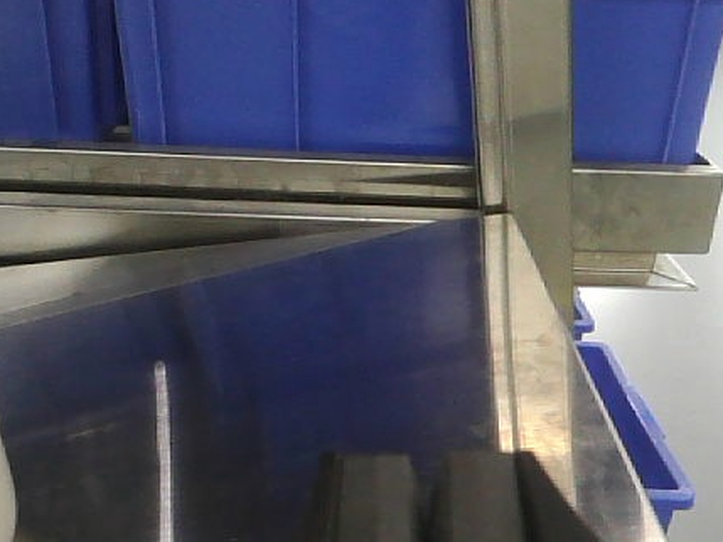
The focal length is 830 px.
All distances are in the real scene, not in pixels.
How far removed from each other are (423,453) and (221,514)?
84 millimetres

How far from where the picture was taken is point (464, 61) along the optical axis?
59.2cm

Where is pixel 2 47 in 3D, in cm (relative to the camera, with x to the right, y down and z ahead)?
(-27.5, -17.2, 67.6)

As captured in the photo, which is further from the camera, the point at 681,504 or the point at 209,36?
the point at 681,504

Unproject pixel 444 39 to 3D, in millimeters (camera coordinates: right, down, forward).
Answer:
(59, -164, 590)

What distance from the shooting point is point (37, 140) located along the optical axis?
612 mm

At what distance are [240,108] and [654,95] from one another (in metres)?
0.302

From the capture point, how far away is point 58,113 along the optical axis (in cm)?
68.8

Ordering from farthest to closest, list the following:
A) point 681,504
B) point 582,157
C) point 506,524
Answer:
1. point 681,504
2. point 582,157
3. point 506,524

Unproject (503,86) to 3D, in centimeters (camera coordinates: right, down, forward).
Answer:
(9.1, -11.8, 52.8)

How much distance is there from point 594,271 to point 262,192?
272 millimetres

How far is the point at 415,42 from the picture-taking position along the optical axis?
59.3cm

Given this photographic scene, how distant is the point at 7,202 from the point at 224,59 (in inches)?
6.97

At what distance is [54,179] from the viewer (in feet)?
1.940

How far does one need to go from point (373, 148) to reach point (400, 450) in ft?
1.123

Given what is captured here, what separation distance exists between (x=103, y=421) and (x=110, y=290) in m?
0.183

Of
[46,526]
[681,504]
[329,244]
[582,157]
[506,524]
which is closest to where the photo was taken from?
[506,524]

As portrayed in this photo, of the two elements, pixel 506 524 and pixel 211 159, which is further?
pixel 211 159

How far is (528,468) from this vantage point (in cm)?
10.7

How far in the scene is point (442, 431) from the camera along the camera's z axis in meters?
0.335

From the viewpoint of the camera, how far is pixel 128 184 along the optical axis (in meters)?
0.595

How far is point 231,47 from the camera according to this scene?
0.604m

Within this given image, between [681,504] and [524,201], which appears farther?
[681,504]
